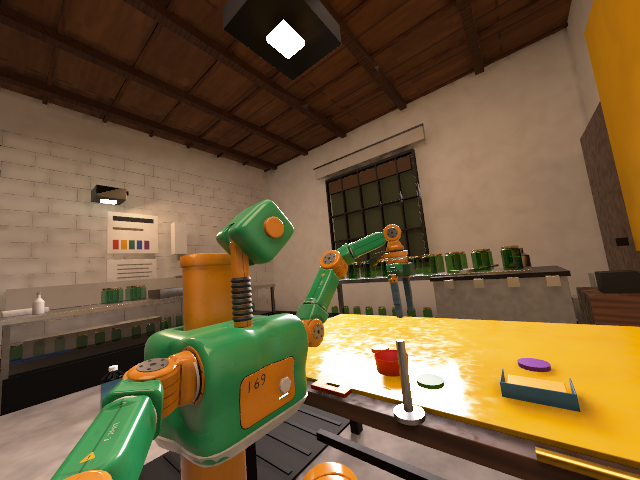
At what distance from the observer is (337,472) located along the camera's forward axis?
0.193m

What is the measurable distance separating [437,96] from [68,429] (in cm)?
615.4

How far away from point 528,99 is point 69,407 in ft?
21.543

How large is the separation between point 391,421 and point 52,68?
16.988 ft

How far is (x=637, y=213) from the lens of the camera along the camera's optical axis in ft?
6.313

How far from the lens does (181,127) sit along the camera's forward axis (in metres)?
4.791

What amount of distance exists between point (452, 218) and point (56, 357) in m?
5.683

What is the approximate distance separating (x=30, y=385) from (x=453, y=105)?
257.09 inches

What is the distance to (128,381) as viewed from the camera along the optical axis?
0.360m

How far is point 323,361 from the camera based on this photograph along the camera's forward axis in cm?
91.9

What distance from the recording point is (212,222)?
5.666 metres

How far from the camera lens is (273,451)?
5.019 feet

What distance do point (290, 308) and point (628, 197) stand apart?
228.87 inches

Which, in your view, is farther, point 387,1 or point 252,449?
point 387,1

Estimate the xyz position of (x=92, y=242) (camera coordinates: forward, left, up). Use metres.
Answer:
(4.025, 3.636, -0.040)

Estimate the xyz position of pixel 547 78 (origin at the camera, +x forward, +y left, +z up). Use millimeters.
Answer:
(3466, -3131, 2222)

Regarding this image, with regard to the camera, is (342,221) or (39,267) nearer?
(39,267)

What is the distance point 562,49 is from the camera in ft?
11.092

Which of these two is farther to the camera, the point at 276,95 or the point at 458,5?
the point at 276,95

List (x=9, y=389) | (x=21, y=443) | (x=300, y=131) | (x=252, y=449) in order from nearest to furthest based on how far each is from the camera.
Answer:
1. (x=252, y=449)
2. (x=21, y=443)
3. (x=9, y=389)
4. (x=300, y=131)

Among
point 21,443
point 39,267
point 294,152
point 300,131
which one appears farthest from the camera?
point 294,152

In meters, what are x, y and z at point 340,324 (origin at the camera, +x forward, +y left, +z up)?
(1.493, -0.122, -0.501)

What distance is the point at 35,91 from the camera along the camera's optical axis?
11.303 ft
